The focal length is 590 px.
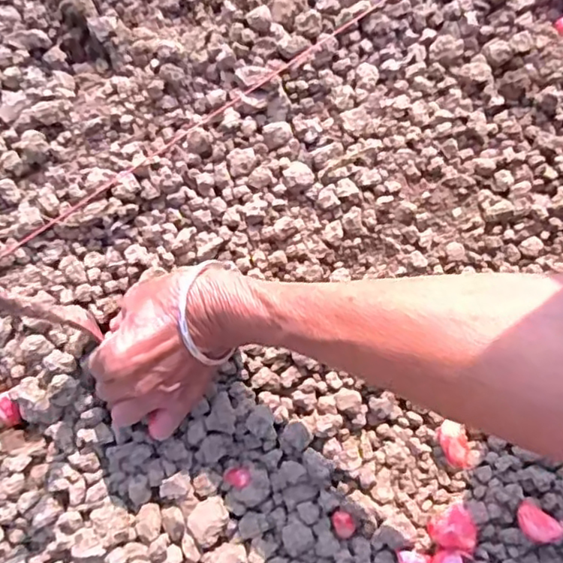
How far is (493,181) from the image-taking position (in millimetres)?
464

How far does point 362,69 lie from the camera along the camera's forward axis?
1.590 ft

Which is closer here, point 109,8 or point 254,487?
point 254,487

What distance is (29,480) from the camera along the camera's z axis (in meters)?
0.423

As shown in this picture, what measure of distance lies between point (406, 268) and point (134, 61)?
272 mm

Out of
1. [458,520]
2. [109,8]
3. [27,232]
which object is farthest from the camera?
[109,8]

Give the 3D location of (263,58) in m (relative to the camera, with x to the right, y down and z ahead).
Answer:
(-0.015, -0.178, 0.476)

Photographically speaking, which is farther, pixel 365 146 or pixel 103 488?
pixel 365 146

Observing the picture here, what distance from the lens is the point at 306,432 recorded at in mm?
425

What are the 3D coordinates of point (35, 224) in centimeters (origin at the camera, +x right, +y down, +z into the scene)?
(-18.2, -4.2, 44.0)

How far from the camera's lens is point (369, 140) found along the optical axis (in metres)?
0.473

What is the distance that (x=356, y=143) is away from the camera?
473 mm

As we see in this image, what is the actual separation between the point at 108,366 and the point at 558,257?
1.107 feet

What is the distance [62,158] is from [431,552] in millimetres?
397

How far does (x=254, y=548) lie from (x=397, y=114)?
13.54 inches

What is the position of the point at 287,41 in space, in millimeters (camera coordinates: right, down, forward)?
(5, -193, 477)

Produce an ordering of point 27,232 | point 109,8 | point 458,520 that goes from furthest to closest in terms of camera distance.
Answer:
1. point 109,8
2. point 27,232
3. point 458,520

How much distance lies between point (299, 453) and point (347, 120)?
0.260m

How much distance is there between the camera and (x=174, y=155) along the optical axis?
1.522ft

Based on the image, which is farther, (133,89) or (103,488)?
(133,89)

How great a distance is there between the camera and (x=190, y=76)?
0.472 metres

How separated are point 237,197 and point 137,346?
6.00 inches

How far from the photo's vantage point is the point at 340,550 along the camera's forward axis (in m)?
0.407
